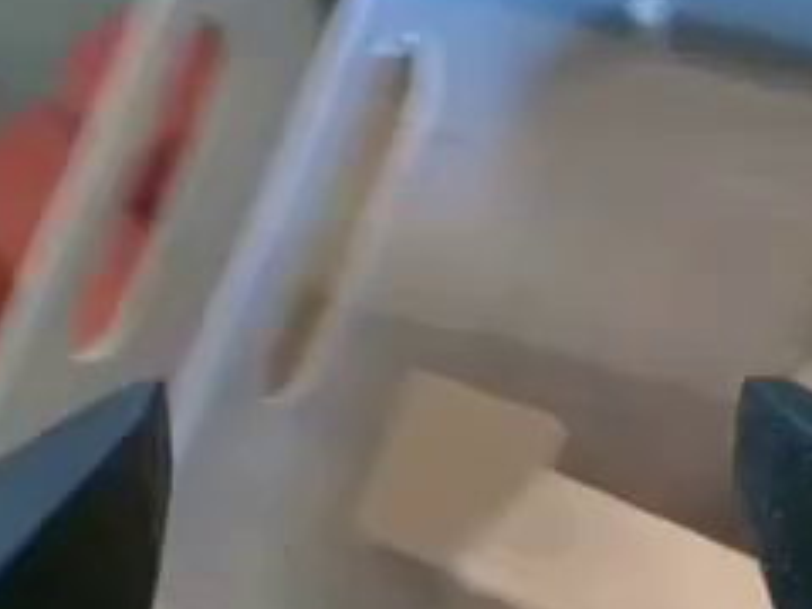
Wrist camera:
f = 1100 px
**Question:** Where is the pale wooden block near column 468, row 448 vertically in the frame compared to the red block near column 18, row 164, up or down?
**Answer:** down

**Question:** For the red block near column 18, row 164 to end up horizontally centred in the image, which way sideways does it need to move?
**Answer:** right

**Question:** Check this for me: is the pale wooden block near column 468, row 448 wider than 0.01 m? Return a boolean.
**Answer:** true

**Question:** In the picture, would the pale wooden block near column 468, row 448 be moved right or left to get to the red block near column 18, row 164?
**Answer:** left

